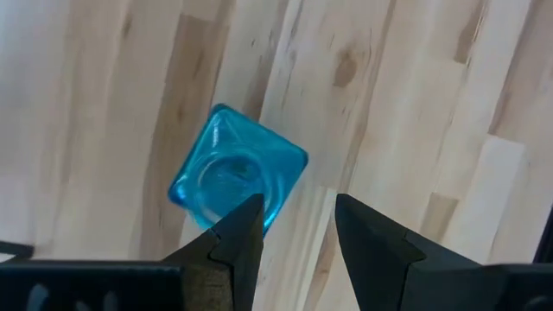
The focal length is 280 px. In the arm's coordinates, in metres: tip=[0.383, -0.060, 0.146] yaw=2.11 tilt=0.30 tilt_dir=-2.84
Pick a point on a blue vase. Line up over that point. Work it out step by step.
Blue vase: pixel (244, 162)
Spot straight below the gripper: (289, 185)
Offset right in the picture ~ -0.025 m
Offset up in the picture ~ 0.014 m
Picture right, in the arm's axes = (cos(yaw), sin(yaw)) = (cos(2.11), sin(2.11)) = (-0.513, 0.858)
Picture up, in the arm's axes = (-sin(yaw), cos(yaw)) = (-0.858, -0.513)
Move = offset right * picture right + offset up * picture up = -0.025 * (-0.513, 0.858) + 0.014 * (-0.858, -0.513) = (0.001, -0.029) m
Target = tip + move = (0.383, -0.060) + (0.001, -0.029) = (0.384, -0.089) m
Length of the move = sqrt(0.001**2 + (-0.029)**2) = 0.029 m
Lined up to begin with (within 0.02 m)? 0.029 >= 0.02, so no
